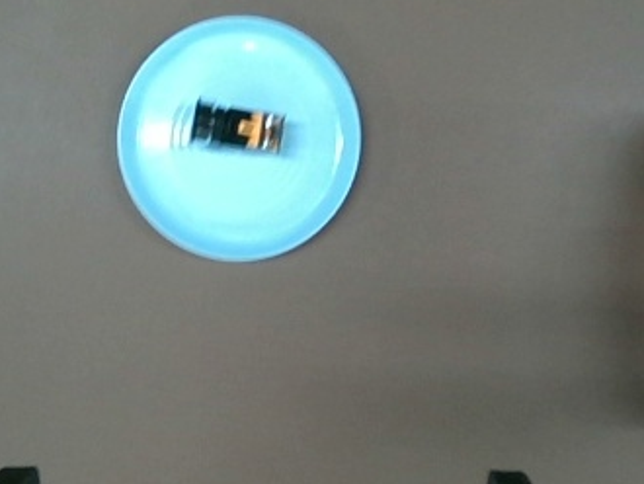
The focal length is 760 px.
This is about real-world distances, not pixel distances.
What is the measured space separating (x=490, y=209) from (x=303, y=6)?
220mm

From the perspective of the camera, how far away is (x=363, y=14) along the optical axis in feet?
1.954

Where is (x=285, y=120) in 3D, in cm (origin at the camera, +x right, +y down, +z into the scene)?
(-2.9, -9.6, 59.1)

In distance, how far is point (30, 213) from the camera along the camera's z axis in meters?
0.592

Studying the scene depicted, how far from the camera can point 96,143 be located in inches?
23.28

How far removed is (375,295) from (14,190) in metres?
0.297

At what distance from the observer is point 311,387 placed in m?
0.610

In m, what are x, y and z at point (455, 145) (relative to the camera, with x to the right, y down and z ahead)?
(0.106, -0.077, 0.605)

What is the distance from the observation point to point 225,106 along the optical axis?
58.9 cm

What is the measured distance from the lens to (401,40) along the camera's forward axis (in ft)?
1.962

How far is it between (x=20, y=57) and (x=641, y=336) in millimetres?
545

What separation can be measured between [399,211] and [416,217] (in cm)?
1.5

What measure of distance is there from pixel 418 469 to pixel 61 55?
0.436 metres

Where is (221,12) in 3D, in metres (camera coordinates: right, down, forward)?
(-0.079, -0.181, 0.590)

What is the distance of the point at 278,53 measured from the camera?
1.923 ft

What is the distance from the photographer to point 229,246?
590 mm

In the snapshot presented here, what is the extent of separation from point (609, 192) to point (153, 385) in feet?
1.308

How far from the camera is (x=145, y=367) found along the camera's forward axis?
1.977 feet
